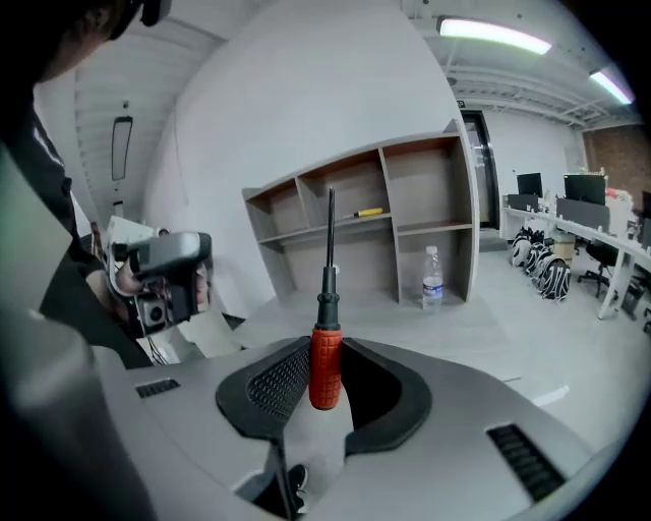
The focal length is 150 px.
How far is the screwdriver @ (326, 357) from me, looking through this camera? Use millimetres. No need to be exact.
Roughly 96 millimetres
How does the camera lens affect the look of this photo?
The wide-angle lens makes straight edges look curved and leaves the corners dark.
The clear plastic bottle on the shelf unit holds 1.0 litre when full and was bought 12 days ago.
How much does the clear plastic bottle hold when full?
The clear plastic bottle holds 1.0 litre when full.
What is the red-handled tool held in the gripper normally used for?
It is normally used for turning screws.
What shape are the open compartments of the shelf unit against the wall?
Roughly rectangular
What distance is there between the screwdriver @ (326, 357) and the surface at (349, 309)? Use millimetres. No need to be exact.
Roughly 528 millimetres
